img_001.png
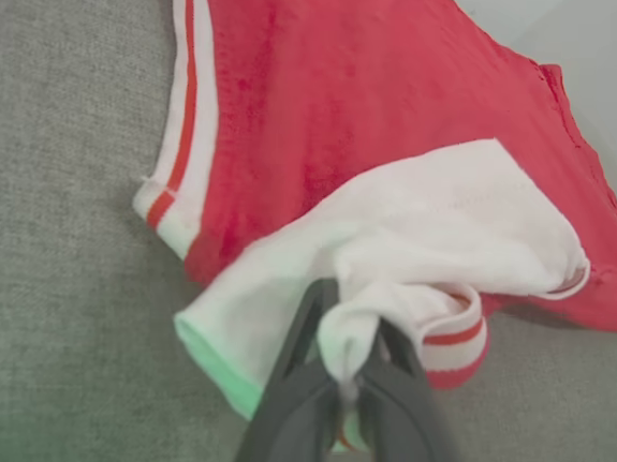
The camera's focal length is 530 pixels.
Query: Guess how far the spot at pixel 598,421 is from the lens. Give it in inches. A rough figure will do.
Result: Approximately 10 inches.
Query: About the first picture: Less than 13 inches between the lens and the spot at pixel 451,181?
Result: Yes.
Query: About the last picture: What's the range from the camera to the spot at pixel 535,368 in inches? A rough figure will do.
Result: Approximately 10 inches.
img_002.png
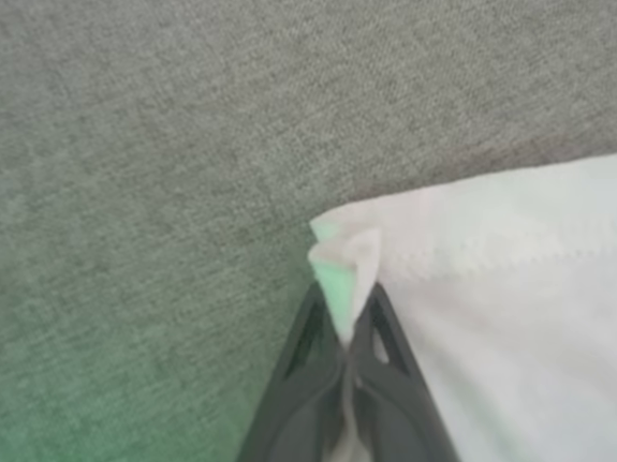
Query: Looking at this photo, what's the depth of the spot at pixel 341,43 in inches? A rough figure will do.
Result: Approximately 5 inches.
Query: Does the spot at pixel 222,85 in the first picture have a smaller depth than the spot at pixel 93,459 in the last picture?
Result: No.
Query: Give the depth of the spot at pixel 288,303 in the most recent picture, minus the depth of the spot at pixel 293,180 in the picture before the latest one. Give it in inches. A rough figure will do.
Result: -2 inches.
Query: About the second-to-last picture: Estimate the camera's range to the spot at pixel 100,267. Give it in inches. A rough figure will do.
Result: Approximately 5 inches.
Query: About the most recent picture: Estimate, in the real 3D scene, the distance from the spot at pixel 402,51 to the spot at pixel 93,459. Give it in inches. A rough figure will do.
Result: Approximately 4 inches.
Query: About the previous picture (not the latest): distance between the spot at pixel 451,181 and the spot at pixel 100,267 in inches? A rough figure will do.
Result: Approximately 4 inches.
